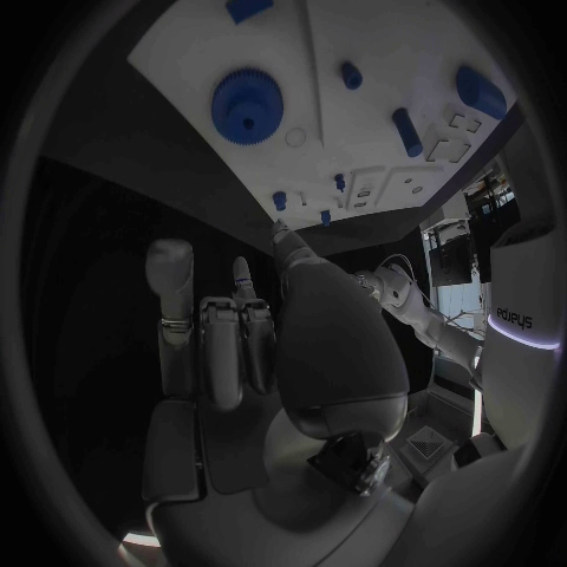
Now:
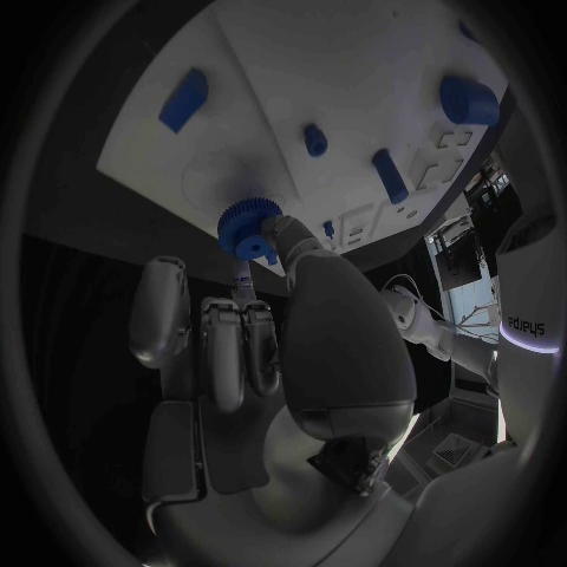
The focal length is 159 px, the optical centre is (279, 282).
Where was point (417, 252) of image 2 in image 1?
[412, 243]
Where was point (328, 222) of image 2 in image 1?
[340, 175]
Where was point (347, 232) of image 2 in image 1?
[356, 191]
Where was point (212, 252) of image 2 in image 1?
[220, 186]
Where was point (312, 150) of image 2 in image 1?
[348, 82]
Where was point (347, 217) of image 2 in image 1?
[359, 175]
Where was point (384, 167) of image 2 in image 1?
[403, 121]
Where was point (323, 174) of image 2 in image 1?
[348, 115]
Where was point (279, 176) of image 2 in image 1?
[306, 109]
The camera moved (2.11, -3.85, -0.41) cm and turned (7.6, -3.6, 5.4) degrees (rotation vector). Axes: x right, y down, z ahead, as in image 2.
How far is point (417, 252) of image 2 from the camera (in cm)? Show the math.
In image 1: (412, 243)
Lens distortion: too large to triangulate
Estimated depth: about 102.9 cm
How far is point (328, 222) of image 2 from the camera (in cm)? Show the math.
In image 1: (340, 175)
Lens distortion: too large to triangulate
Estimated depth: about 21.9 cm
